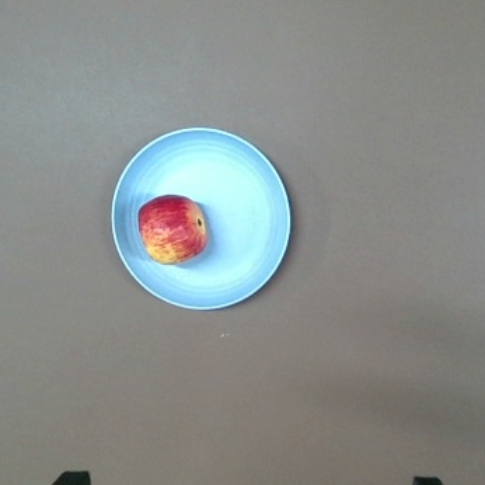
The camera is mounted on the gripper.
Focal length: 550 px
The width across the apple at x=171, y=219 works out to 0.069 m.
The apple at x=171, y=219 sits 0.552 m from the camera.
